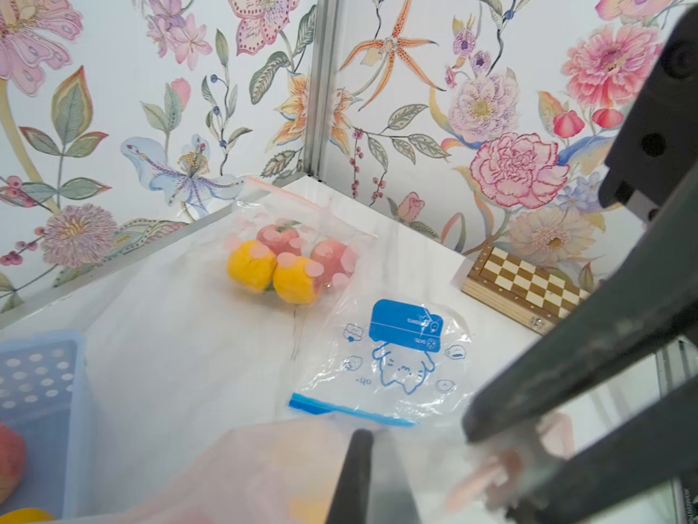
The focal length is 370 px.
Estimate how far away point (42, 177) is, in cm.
42.8
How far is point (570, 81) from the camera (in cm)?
55.3
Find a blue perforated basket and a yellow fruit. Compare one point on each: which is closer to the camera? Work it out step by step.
Blue perforated basket: at (16, 382), depth ~ 31.5 cm
Yellow fruit: at (251, 262), depth ~ 46.6 cm
Depths: 31.5 < 46.6
Answer: blue perforated basket
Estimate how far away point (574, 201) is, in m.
0.617
